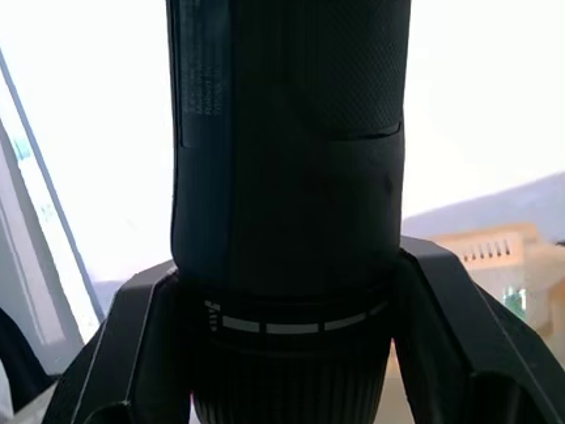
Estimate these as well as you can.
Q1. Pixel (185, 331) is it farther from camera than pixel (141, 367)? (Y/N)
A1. Y

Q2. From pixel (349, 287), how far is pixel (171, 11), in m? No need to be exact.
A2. 0.05

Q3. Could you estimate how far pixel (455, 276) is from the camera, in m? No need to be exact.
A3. 0.08

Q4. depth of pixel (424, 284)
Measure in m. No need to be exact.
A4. 0.08

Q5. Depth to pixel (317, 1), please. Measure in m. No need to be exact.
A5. 0.06

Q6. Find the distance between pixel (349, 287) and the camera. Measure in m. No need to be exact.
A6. 0.08

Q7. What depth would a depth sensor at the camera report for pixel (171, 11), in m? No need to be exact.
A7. 0.07

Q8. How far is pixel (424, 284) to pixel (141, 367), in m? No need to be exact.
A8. 0.04

